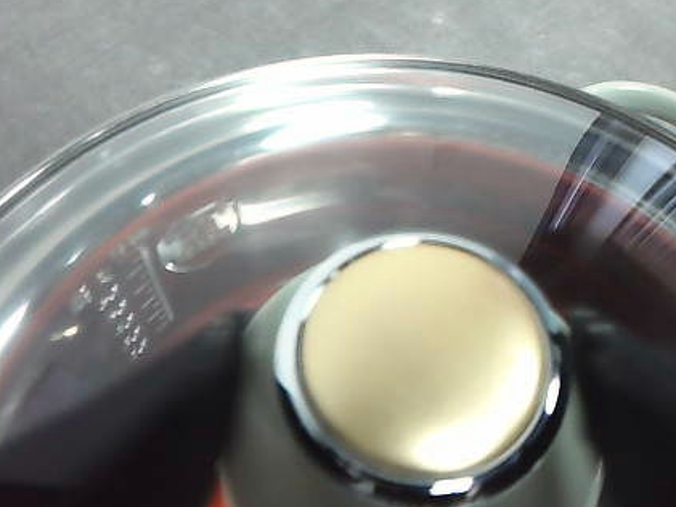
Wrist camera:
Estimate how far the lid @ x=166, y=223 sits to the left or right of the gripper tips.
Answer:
Left by 2.7 inches
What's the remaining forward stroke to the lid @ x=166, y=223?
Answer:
Approx. 3.1 inches
